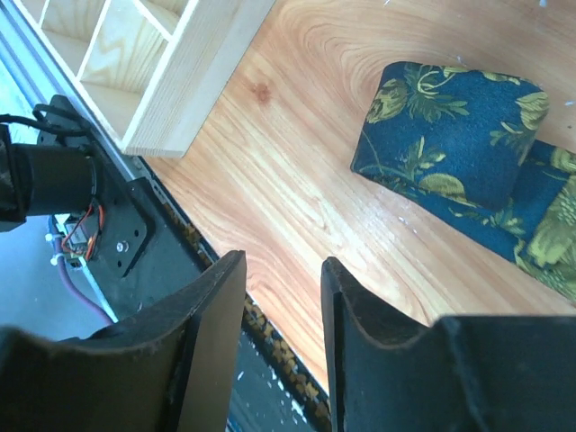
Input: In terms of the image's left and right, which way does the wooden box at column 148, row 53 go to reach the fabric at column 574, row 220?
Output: right
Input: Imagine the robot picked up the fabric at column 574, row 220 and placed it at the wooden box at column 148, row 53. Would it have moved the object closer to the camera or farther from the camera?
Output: farther
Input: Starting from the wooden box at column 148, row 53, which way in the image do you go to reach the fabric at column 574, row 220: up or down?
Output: down
